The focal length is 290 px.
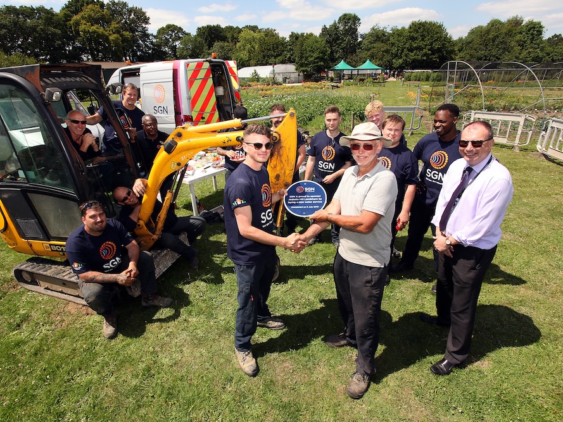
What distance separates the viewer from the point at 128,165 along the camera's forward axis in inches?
178

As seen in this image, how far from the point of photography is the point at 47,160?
3.39 m

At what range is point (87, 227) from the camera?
3.18m

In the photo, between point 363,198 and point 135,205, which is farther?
point 135,205

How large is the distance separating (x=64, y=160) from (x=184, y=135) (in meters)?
1.40

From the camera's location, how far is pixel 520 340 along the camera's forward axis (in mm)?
3482

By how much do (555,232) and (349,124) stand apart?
1033 centimetres

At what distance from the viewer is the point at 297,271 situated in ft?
15.6

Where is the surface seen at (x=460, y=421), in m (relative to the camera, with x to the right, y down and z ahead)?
(1.58, 1.86, 2.68)

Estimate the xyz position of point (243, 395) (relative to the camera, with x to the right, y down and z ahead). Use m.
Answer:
(-0.38, 1.81, 2.89)

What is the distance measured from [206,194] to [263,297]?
4.80 meters

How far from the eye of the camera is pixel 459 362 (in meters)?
3.05

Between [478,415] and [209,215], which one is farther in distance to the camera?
[209,215]

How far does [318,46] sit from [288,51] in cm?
1735

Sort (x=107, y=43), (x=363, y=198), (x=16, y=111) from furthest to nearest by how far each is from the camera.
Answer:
(x=107, y=43) → (x=16, y=111) → (x=363, y=198)

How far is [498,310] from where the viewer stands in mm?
3895

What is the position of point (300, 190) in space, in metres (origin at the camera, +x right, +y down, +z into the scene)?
(0.20, -0.22, 3.16)

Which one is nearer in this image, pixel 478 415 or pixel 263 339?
pixel 478 415

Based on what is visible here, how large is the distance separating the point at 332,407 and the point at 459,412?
1.14m

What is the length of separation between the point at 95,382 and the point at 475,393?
3.80m

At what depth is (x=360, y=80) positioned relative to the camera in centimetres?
4648

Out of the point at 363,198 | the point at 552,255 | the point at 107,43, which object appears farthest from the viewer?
the point at 107,43

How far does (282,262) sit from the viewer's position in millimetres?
4991
